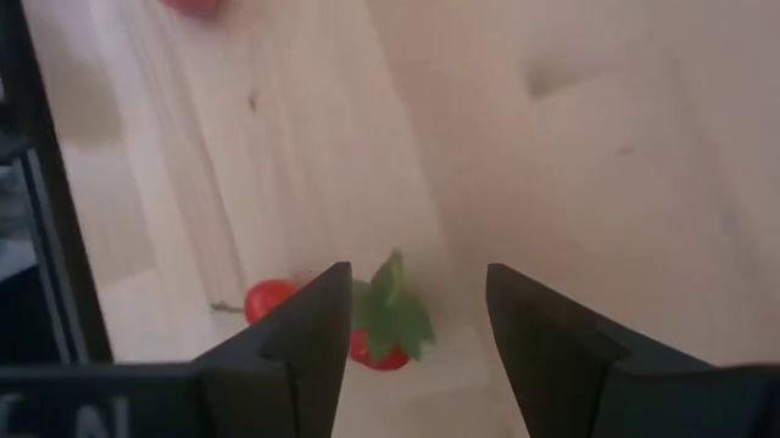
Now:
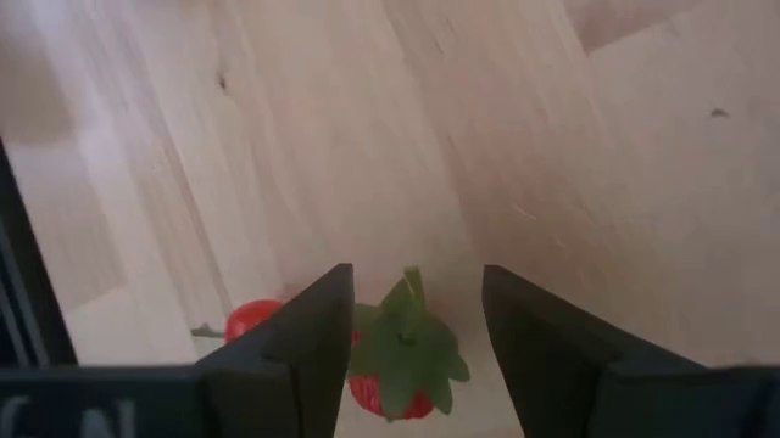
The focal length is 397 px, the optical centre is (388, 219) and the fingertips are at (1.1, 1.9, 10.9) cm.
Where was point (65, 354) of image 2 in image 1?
[95, 326]
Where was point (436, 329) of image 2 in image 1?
[412, 302]
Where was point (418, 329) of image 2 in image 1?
[398, 301]
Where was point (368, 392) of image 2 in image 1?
[358, 344]
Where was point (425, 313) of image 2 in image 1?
[404, 290]
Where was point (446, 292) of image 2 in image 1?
[425, 282]
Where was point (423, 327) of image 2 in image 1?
[401, 300]
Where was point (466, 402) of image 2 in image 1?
[435, 360]
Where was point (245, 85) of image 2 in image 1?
[271, 106]
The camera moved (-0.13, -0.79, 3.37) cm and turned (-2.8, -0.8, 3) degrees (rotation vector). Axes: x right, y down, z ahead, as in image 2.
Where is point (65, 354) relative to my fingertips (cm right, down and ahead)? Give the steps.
Match in image 1: (95, 326)
Lens distortion: small
Corrected for the turn = (95, 326) rotated by (2.8, 0.8, -3) degrees = (112, 319)
Shift in x = 112 - 65 = 47 px
Pixels from centre = 112 - 388 = -276 px
Depth = (focal length * move right - pixels from centre * move ahead) / shift = (397 * (-0.13) - (-276) * 3.37) / 47 = (-51.61 - (-930.12)) / 47 = 878.51 / 47 = 18.7 cm
Right of the camera ~ -15.5 cm
Down from the camera ~ 6.5 cm
From the fingertips = (right, down, depth) - fingertips = (-15.5, 6.5, 18.7) - (1.1, 1.9, 10.9) = (-16.6, 4.6, 7.8) cm
Would closing now pinch that exact spot? no
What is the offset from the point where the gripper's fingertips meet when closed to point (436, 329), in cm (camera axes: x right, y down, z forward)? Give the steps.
Match in image 1: (412, 302)
Lens distortion: small
Corrected for the turn = (412, 302) rotated by (2.8, 0.8, -3) degrees = (421, 281)
Shift in y = 281 - 329 = -48 px
Pixels from centre = 281 - 219 = 62 px
Depth = (focal length * move down - pixels from centre * move ahead) / shift = (397 * (-0.79) - 62 * 3.37) / (-48) = (-313.63 - 208.94) / (-48) = -522.57 / (-48) = 10.9 cm
Right of the camera = (x - centre x) * depth / focal length = (436 - 388) * 10.9 / 397 = 1.3 cm
Down from the camera = (y - centre y) * depth / focal length = (329 - 219) * 10.9 / 397 = 3.0 cm
From the fingertips = (right, down, depth) - fingertips = (1.3, 3.0, 10.9) - (1.1, 1.9, 10.9) = (0.2, 1.1, 0.0) cm
Would closing now pinch that exact spot? maybe
